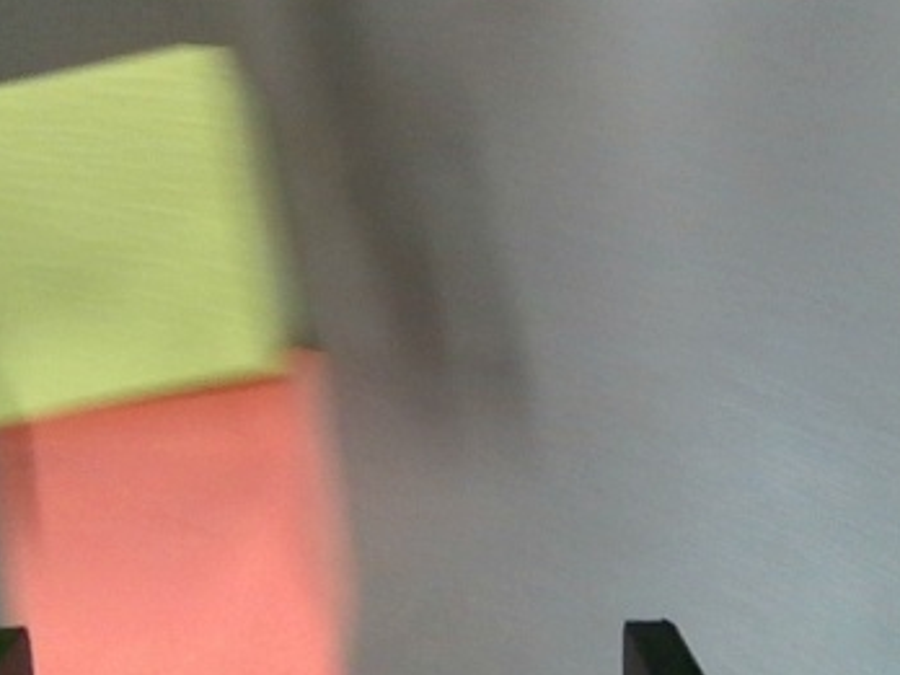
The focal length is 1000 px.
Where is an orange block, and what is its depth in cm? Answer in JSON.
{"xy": [169, 531], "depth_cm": 18.2}
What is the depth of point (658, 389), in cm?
23.5
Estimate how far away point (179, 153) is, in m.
0.174
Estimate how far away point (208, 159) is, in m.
0.174
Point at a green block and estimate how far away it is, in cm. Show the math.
Location: (84, 208)
Endpoints: (56, 73), (123, 400)
Size in the image = sqrt((123 - 56)**2 + (400 - 73)**2) = 334 px
Real size ~ 5.8 cm
Distance = focal length * real size / size in the image = 1000 * 5.8 / 334 = 17.4 cm
